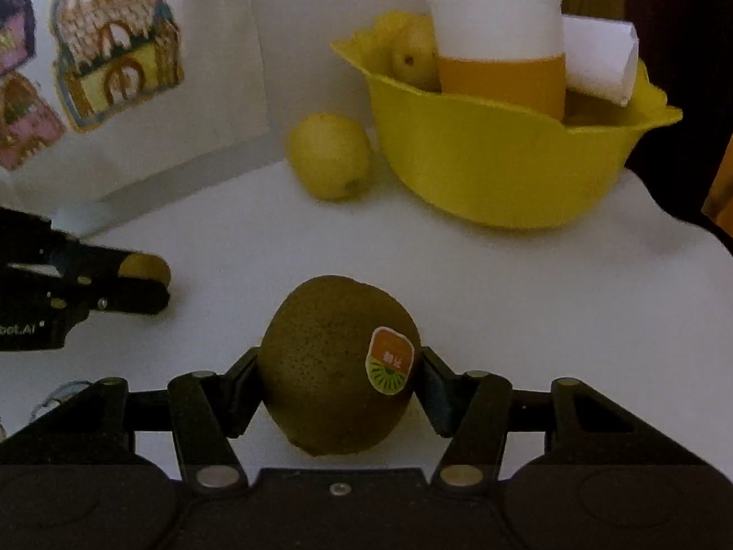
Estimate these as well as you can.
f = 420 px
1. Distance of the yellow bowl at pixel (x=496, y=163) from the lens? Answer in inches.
7.4 inches
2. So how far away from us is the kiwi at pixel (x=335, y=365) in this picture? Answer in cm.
11.2 centimeters
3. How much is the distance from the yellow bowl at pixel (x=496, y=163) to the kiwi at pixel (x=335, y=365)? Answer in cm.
13.2 centimeters
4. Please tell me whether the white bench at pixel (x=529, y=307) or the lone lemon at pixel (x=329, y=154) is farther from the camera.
The lone lemon
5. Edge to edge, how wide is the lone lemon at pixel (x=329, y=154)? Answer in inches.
2.2 inches
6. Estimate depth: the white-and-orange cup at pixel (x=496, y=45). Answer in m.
0.185 meters
